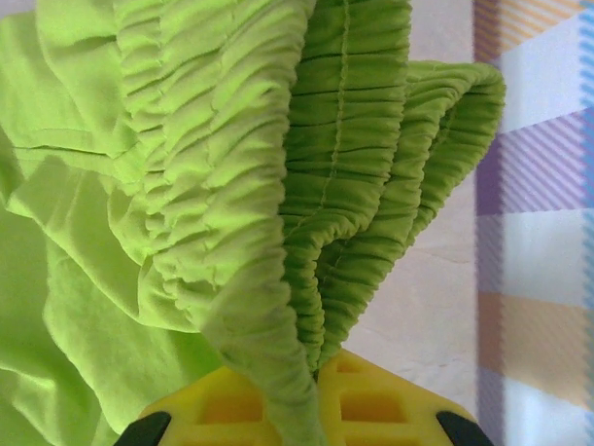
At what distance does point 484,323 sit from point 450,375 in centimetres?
8.9

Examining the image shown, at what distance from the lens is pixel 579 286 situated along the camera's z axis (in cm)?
33.5

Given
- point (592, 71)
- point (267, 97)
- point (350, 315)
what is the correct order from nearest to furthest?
point (267, 97) < point (350, 315) < point (592, 71)

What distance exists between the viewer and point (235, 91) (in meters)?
0.07

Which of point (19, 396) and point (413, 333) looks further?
point (413, 333)

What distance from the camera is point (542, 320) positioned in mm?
366

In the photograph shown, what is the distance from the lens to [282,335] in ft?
0.21

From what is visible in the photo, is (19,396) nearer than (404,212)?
No

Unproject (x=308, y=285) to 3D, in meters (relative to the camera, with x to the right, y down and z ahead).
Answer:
(0.002, 0.013, 0.076)

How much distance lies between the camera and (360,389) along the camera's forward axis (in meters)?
0.07

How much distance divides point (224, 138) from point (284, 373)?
1.68 inches

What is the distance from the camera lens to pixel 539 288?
0.37 metres

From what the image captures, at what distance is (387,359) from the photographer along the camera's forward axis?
353 millimetres

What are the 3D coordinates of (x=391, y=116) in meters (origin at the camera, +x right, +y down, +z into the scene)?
(0.022, -0.024, 0.088)

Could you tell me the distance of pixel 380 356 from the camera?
0.35 metres

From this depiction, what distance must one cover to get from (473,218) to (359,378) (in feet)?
1.18

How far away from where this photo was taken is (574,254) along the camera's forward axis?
0.34 metres

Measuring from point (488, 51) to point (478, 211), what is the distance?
0.18 metres

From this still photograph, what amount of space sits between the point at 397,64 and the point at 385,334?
307mm

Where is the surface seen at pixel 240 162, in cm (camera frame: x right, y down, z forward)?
(-1.0, -1.1, 6.8)

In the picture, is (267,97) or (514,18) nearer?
(267,97)

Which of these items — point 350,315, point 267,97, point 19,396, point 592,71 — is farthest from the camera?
point 592,71

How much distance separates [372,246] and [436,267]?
308 millimetres
